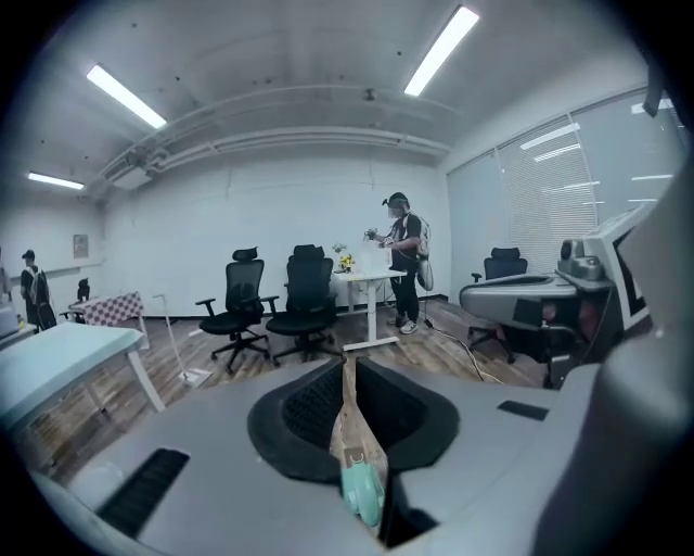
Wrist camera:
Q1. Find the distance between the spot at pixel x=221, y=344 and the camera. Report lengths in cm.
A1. 160.8 centimeters

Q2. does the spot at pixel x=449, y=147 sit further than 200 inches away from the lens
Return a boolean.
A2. False

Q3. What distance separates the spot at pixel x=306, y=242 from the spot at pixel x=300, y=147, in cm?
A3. 167.7 centimeters

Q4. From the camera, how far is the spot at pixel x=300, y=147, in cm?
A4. 228.1 centimeters

